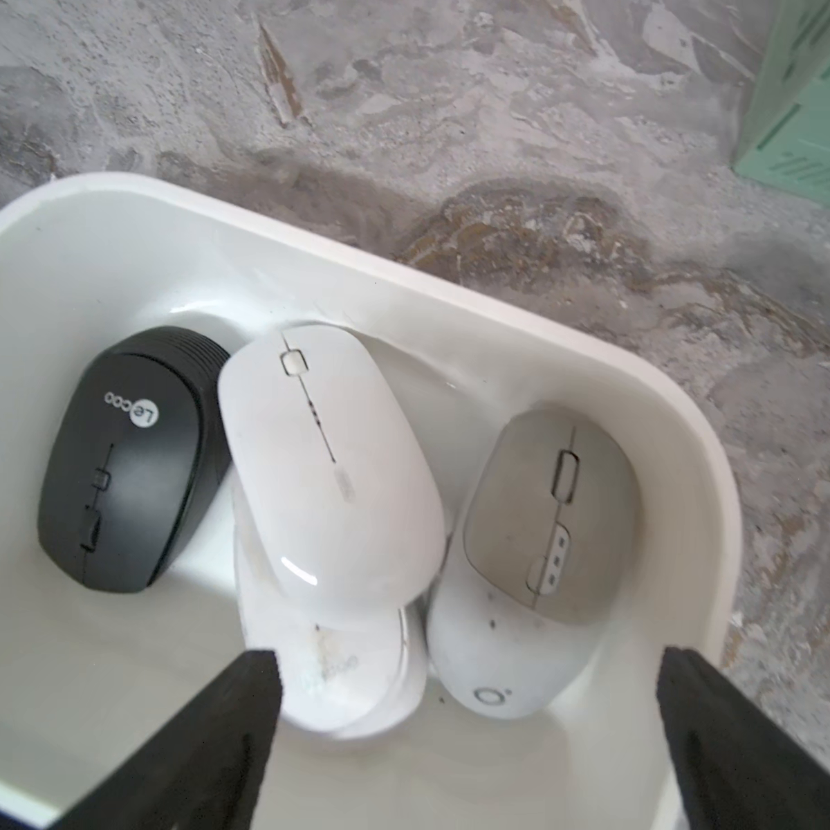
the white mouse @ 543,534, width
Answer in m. 0.060 meters
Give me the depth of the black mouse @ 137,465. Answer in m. 0.169 meters
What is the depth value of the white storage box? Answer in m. 0.148 meters
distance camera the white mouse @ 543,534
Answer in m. 0.160 meters
